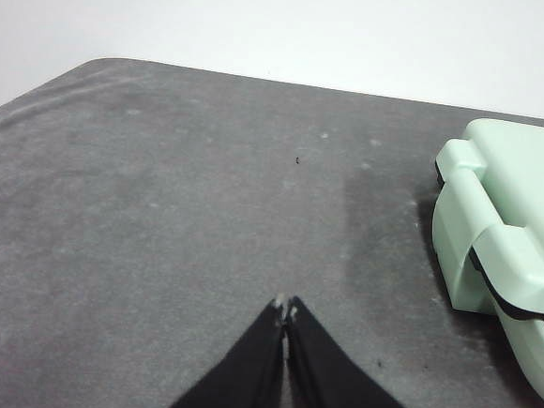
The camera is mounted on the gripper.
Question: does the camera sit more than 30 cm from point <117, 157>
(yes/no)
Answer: yes

